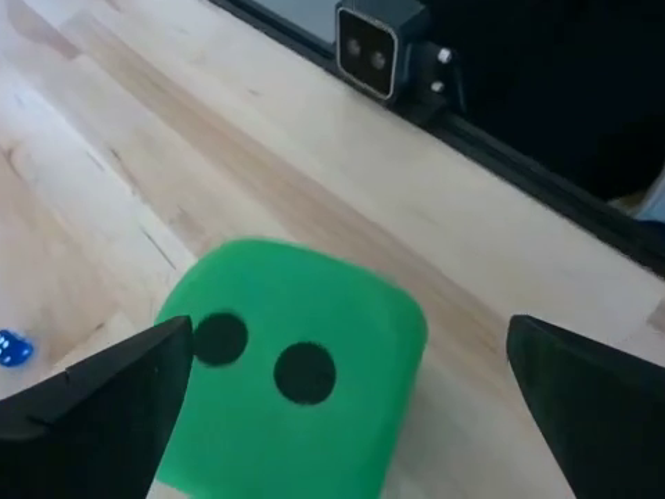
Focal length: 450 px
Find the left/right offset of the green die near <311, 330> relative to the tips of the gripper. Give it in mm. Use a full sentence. The lateral offset of the green die near <311, 330> from the gripper fingertips is 11 mm to the left.
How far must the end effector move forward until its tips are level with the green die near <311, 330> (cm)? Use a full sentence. The forward offset of the green die near <311, 330> from the gripper's fingertips along the gripper's axis is 1.4 cm.
